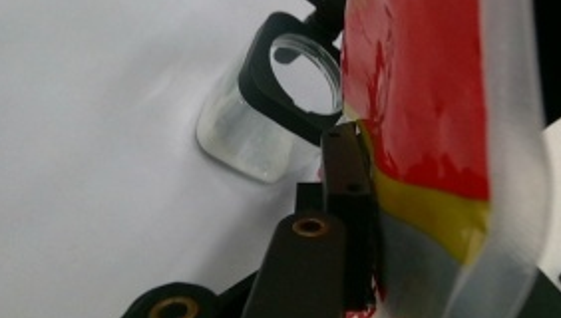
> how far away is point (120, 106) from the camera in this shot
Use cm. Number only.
27.4
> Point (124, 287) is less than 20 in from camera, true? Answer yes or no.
Yes
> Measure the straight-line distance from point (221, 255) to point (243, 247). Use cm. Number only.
1.7
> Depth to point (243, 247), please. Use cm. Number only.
27.9
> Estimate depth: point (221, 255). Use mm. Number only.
268
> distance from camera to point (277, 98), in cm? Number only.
23.5
